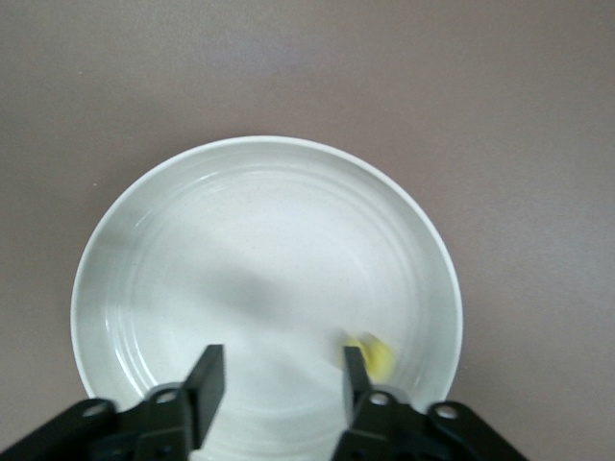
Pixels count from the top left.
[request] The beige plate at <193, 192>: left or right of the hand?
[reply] Left, I think.
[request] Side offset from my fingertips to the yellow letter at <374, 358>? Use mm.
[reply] From here, 48 mm to the right.
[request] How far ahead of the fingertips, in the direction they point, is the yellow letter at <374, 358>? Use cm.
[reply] About 4 cm.
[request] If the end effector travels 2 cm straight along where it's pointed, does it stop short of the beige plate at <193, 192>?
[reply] Yes
